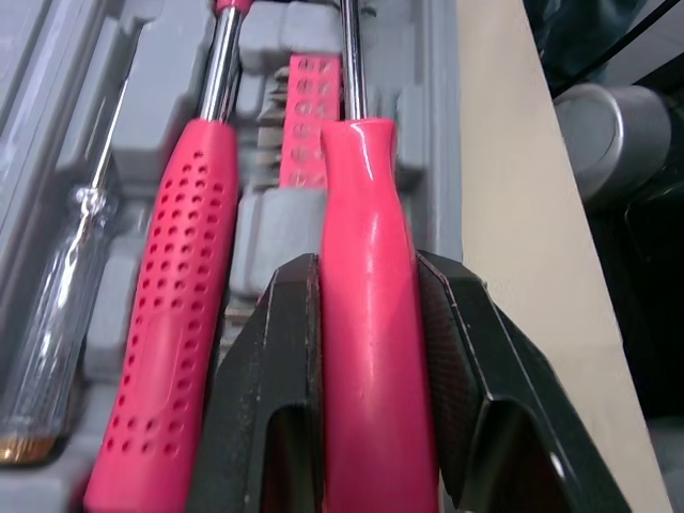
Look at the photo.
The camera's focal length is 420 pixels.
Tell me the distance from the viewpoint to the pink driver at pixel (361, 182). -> 0.093 meters
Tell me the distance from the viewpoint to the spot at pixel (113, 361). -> 0.103 meters
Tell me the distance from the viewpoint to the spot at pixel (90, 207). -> 0.112 meters
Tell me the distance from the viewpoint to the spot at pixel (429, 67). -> 0.129 meters
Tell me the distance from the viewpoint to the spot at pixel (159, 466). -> 0.088 meters
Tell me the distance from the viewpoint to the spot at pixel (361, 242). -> 0.085 meters
